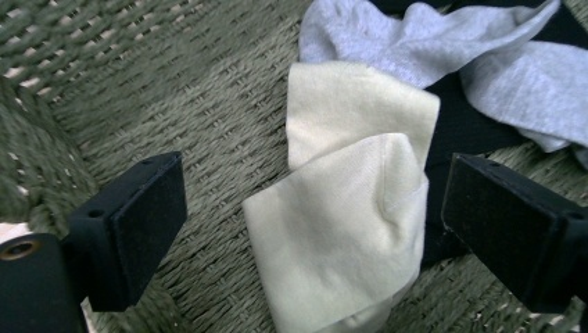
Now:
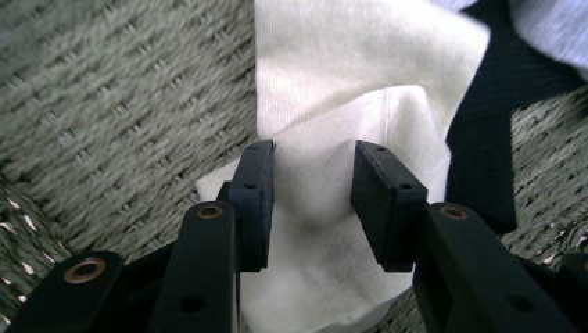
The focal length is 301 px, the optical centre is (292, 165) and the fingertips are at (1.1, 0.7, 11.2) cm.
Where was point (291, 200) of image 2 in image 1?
[315, 212]
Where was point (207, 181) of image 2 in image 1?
[252, 199]
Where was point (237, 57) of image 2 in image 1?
[272, 118]
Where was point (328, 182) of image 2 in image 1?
[341, 199]
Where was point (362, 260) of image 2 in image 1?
[369, 260]
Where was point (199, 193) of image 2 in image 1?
[239, 213]
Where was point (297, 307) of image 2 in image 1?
[316, 304]
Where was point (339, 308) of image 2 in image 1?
[349, 305]
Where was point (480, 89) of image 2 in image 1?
[445, 140]
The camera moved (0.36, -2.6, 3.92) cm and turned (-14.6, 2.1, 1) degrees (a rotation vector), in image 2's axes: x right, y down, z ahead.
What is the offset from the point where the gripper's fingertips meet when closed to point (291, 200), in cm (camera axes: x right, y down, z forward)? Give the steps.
In image 1: (315, 212)
Lens distortion: small
With the camera's turn undone = (315, 212) rotated by (14.6, -2.1, -1) degrees = (304, 134)
Shift in y = 134 - 200 = -66 px
Pixels from centre = 134 - 165 = -31 px
Depth = (focal length × move down - pixels from centre × move ahead) / shift = (301 × (-2.6) - (-31) × 3.92) / (-66) = (-782.6 - (-121.52)) / (-66) = -661.08 / (-66) = 10.0 cm
Right of the camera = (x - centre x) × depth / focal length = (291 - 292) × 10.0 / 301 = 0.0 cm
Down from the camera = (y - centre y) × depth / focal length = (200 - 165) × 10.0 / 301 = 1.2 cm
Offset = (right, down, depth) - fingertips = (0.0, 1.2, 10.0) - (1.1, 0.7, 11.2) = (-1.1, 0.5, -1.2) cm
Would the fingertips close on that exact spot? yes
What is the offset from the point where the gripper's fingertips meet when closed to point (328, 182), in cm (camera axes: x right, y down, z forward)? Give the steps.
In image 1: (341, 199)
Lens distortion: small
With the camera's turn undone = (341, 199) rotated by (14.6, -2.1, -1) degrees = (330, 121)
Shift in y = 121 - 182 = -61 px
Pixels from centre = 121 - 165 = -44 px
Depth = (focal length × move down - pixels from centre × move ahead) / shift = (301 × (-2.6) - (-44) × 3.92) / (-61) = (-782.6 - (-172.48)) / (-61) = -610.12 / (-61) = 10.0 cm
Right of the camera = (x - centre x) × depth / focal length = (328 - 292) × 10.0 / 301 = 1.2 cm
Down from the camera = (y - centre y) × depth / focal length = (182 - 165) × 10.0 / 301 = 0.6 cm
Offset = (right, down, depth) - fingertips = (1.2, 0.6, 10.0) - (1.1, 0.7, 11.2) = (0.1, -0.1, -1.2) cm
Would the fingertips close on that exact spot? yes
